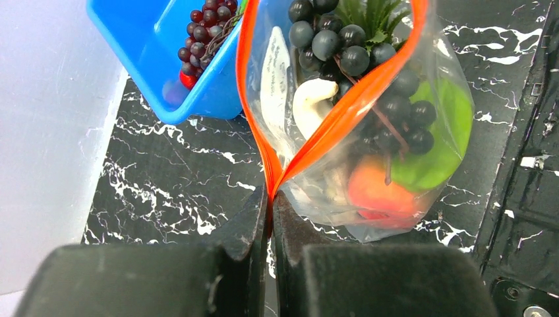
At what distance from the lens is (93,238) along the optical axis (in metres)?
0.63

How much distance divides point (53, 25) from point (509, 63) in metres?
0.73

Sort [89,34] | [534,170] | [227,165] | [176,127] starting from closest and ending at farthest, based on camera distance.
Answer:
[534,170] → [227,165] → [176,127] → [89,34]

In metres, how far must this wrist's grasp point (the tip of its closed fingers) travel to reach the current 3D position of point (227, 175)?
0.32

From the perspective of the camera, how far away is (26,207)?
57.6 centimetres

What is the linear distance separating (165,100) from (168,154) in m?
0.17

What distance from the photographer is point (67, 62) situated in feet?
1.88

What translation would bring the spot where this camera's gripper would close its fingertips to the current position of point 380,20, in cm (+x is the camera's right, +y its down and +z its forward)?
(7.4, -11.4, 4.2)

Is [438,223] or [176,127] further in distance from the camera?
[176,127]

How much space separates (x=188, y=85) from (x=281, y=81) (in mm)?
317

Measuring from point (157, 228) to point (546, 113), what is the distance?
0.57 m

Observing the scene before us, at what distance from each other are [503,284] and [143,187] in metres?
0.57

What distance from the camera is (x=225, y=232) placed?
9.2 centimetres

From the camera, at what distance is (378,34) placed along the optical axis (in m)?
0.19

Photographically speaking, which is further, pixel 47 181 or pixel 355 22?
pixel 47 181

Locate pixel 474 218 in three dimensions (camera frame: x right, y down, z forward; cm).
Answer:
(20.8, 6.0, 29.3)

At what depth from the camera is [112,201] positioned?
2.005 ft

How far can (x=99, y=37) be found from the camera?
23.89 inches

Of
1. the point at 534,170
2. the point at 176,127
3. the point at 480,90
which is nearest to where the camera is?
the point at 534,170

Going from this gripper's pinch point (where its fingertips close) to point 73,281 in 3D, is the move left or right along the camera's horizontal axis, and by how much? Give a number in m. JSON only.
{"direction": "left", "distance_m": 0.021}

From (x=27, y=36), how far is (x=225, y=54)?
44.7 centimetres

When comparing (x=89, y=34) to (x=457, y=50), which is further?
(x=89, y=34)

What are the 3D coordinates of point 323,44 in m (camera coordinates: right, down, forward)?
(0.032, -0.075, 0.183)

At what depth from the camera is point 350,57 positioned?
0.587ft

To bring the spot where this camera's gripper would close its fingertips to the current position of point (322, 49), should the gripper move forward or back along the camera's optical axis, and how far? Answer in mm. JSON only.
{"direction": "forward", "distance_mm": 35}

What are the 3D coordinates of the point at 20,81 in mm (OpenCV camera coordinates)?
(-469, -147, 520)

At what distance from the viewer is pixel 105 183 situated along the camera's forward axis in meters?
0.63
